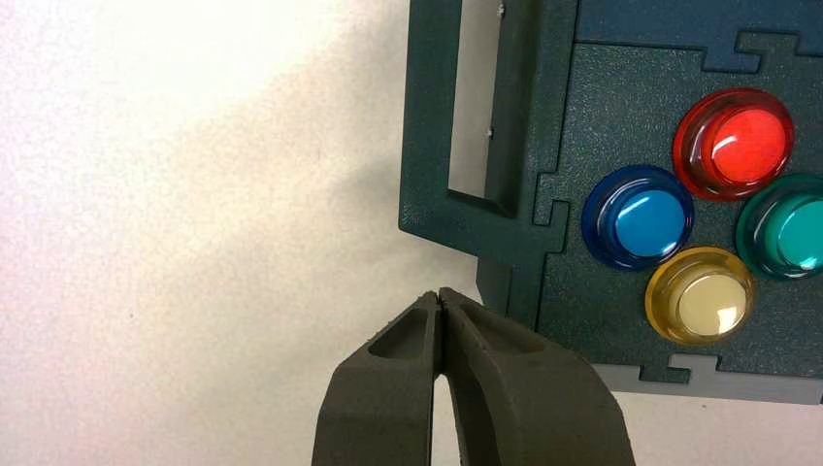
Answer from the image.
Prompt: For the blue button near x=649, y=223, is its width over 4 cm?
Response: no

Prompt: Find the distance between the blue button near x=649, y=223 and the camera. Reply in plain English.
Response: The camera sees the blue button near x=649, y=223 at a depth of 12.4 cm.

